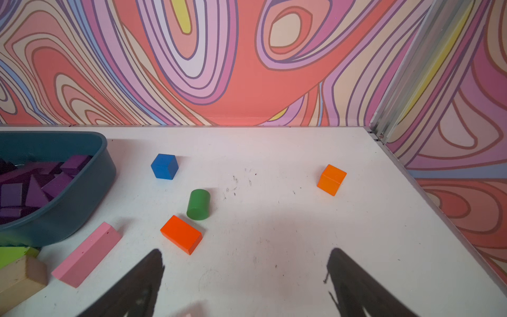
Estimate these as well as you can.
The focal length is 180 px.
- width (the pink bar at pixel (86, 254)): 3 centimeters
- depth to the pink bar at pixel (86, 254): 20 centimeters
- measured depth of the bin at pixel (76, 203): 23 centimeters
